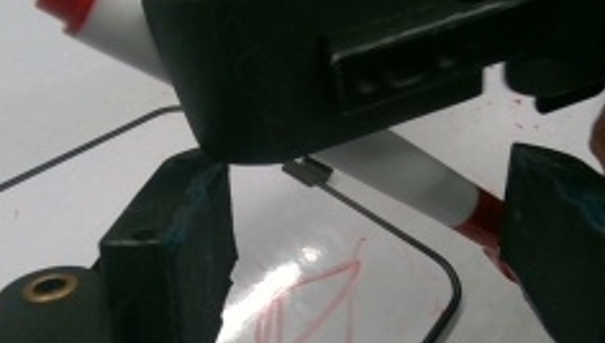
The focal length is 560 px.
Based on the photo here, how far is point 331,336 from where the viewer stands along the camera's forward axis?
18.6cm

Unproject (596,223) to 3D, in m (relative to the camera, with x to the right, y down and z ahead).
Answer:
(0.043, 0.008, 0.079)

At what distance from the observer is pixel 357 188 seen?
0.254 metres

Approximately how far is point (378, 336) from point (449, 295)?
0.037 m

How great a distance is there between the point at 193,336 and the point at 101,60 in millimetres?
248

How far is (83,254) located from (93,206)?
25mm

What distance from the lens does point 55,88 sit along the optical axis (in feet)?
0.901

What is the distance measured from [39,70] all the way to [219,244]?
0.226 m

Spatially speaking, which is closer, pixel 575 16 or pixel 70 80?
pixel 575 16

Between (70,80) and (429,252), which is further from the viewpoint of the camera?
(70,80)

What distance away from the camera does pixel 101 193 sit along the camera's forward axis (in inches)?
8.77

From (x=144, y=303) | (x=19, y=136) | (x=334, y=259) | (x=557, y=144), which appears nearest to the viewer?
(x=144, y=303)

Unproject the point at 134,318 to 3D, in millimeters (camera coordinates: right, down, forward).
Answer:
(-23, 20, 77)

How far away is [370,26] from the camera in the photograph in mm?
83

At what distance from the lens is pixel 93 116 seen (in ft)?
0.864

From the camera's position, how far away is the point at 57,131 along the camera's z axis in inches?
9.90

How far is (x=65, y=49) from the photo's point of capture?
30.1 cm

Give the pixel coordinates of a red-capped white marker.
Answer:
[398,167]
